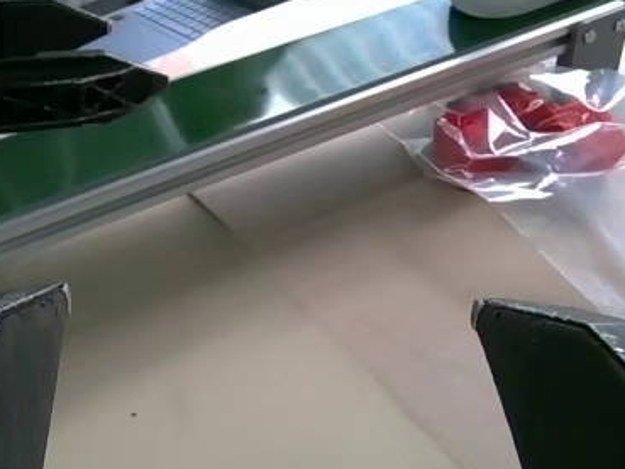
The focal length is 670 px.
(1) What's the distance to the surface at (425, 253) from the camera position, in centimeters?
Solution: The surface at (425, 253) sits about 37.5 centimeters away.
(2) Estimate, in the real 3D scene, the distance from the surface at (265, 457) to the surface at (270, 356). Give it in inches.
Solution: I'd say 2.2 inches.
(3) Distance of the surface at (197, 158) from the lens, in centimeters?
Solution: The camera is 34.3 centimeters from the surface at (197, 158).
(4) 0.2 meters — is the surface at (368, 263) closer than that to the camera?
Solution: Nope.
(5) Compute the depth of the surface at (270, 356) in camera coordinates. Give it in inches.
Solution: Depth: 12.8 inches.
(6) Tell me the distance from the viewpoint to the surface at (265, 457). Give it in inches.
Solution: I'd estimate 11.1 inches.
